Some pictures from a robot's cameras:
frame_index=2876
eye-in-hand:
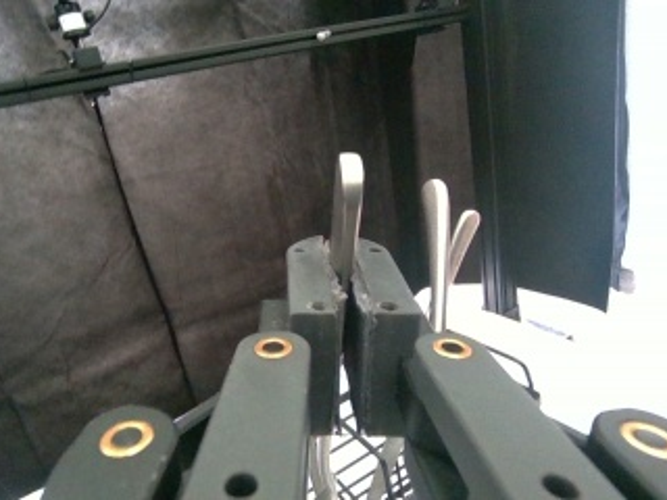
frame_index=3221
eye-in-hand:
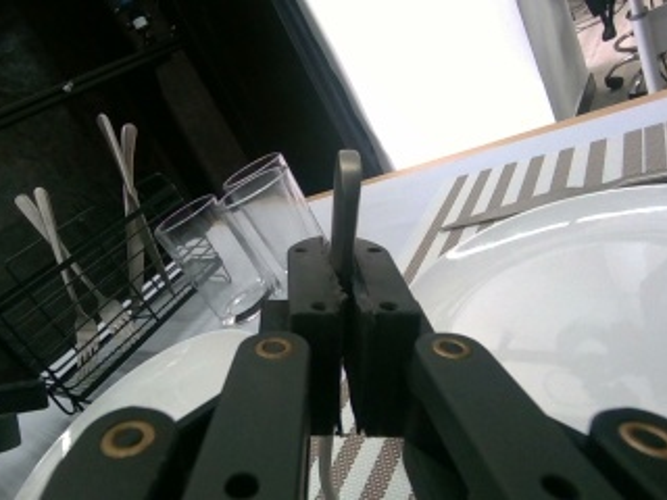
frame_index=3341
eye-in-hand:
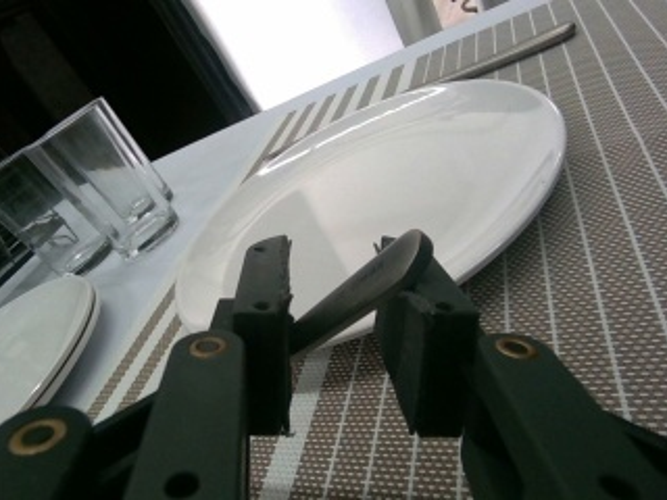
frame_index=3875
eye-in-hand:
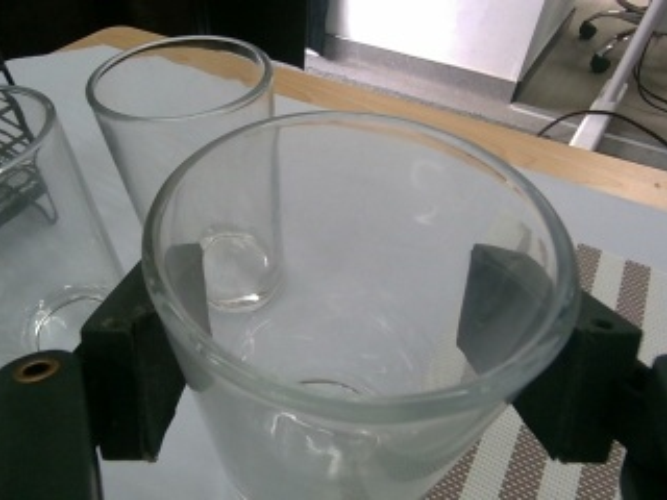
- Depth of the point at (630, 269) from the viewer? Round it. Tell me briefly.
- 24 cm, roughly.
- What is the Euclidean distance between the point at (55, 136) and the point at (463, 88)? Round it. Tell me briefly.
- They're about 175 cm apart.
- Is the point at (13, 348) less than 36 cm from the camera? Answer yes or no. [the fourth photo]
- yes
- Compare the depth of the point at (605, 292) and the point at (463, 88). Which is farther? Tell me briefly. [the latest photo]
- The point at (463, 88).
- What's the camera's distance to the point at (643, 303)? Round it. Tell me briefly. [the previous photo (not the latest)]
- Looks like 14 cm.
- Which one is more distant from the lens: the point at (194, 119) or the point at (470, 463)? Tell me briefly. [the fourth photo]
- The point at (470, 463) lies farther out.
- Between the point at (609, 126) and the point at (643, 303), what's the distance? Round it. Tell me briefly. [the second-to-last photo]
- 10 cm
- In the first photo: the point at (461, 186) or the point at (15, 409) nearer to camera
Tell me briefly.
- The point at (15, 409) is the nearer one.
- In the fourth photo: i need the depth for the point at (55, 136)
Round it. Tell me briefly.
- Around 13 cm.
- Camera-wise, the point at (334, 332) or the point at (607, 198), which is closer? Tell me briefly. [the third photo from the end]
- The point at (334, 332), by the look of it.
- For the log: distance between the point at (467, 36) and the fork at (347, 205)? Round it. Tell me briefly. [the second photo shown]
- Roughly 182 cm in a straight line.
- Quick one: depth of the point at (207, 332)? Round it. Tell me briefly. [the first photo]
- 116 cm or so.
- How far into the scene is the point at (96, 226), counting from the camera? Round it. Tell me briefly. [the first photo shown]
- About 97 cm from the camera.
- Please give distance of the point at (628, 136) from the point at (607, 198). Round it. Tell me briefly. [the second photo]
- It comes to 12 cm.
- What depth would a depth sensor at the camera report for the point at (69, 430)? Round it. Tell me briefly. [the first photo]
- That's 100 cm.
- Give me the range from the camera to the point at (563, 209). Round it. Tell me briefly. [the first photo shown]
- Depth: 135 cm.
